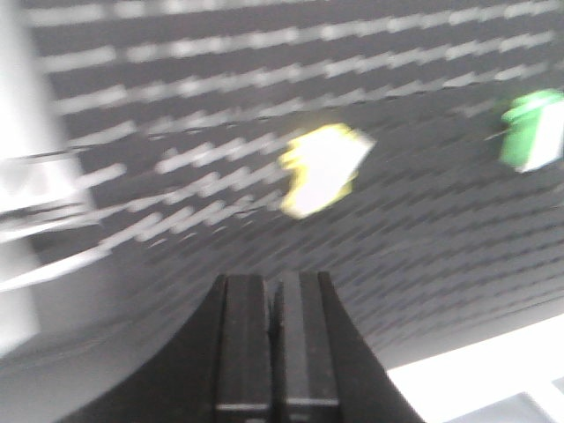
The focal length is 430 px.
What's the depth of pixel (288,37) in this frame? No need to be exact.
8in
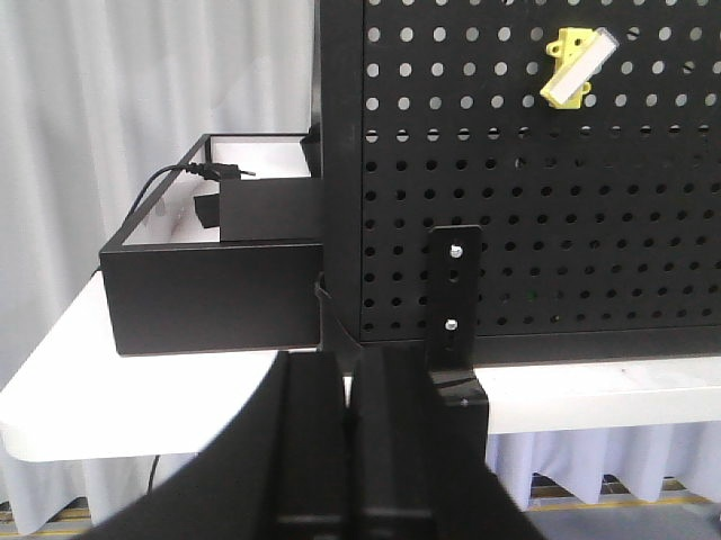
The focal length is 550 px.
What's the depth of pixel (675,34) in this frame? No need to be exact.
11in
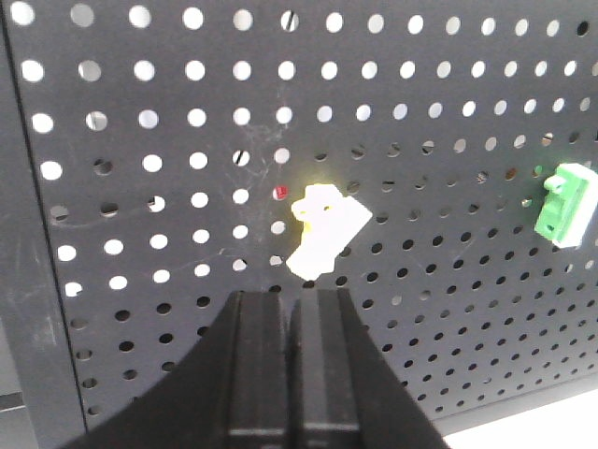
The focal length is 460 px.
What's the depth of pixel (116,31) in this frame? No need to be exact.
6in
